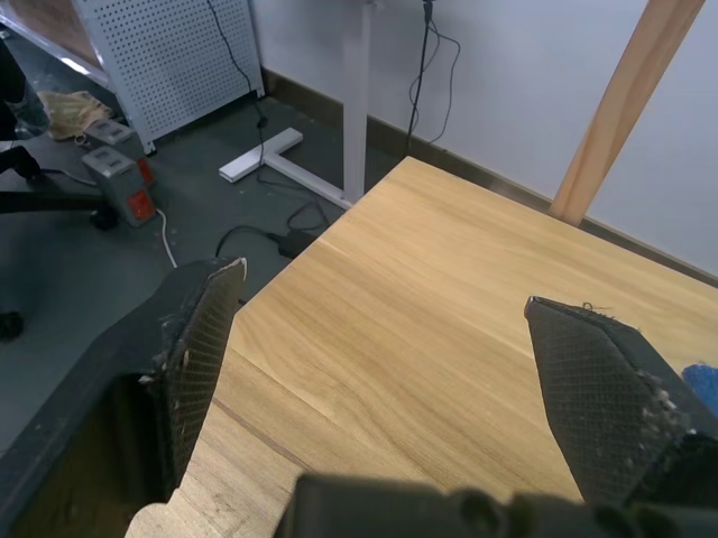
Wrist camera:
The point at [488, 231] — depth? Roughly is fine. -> about 12 in
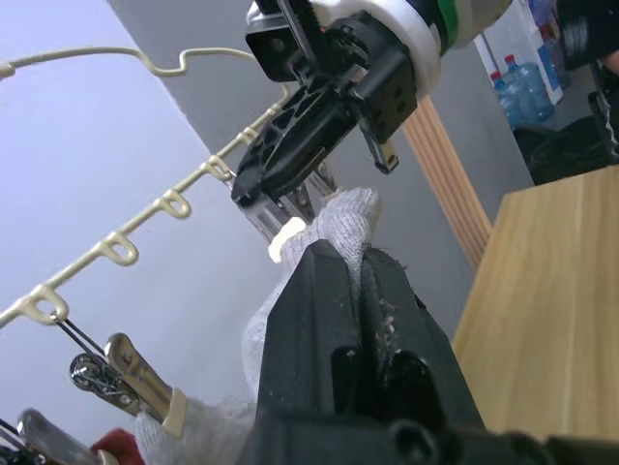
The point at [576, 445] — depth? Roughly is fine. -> about 2 in
